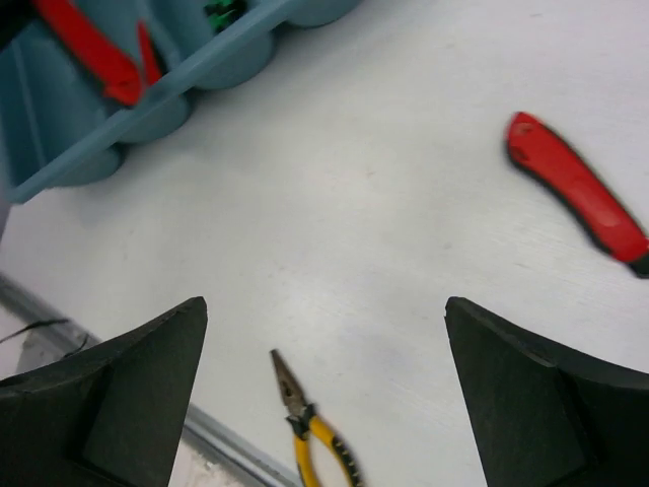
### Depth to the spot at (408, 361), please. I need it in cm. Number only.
36.2

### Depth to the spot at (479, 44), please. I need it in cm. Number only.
35.7

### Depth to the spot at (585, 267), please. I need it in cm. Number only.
31.4

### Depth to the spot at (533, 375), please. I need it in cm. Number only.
8.6

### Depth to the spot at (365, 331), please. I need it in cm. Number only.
37.9

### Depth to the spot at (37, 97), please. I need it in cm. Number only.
51.7

